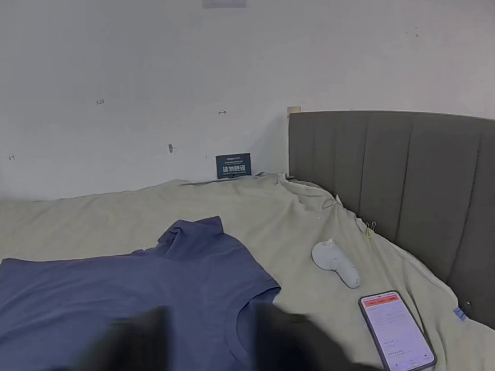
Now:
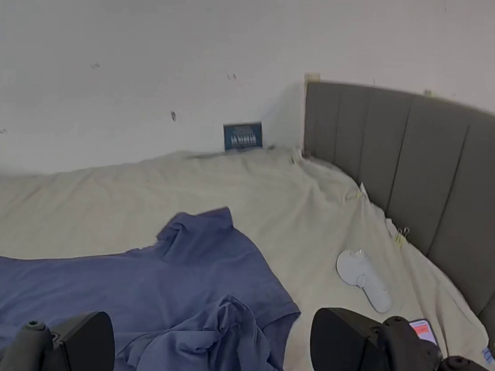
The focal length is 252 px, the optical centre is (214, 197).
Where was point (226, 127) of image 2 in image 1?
[218, 157]
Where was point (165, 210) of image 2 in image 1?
[165, 222]
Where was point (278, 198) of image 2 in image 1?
[262, 210]
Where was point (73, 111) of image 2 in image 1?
[78, 142]
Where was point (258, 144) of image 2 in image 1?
[247, 172]
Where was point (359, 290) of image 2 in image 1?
[332, 272]
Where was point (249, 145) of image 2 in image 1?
[239, 173]
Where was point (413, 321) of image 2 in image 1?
[382, 293]
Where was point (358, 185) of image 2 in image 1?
[334, 197]
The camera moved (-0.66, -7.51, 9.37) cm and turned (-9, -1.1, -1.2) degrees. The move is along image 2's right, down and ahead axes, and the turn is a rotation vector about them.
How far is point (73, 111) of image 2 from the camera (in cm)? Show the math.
Same point in image 1: (78, 142)
Lens distortion: too large to triangulate
Depth by eye ≈ 103.6 cm
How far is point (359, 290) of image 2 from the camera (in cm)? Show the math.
Same point in image 1: (332, 272)
Lens distortion: too large to triangulate
Depth by eye ≈ 35.9 cm
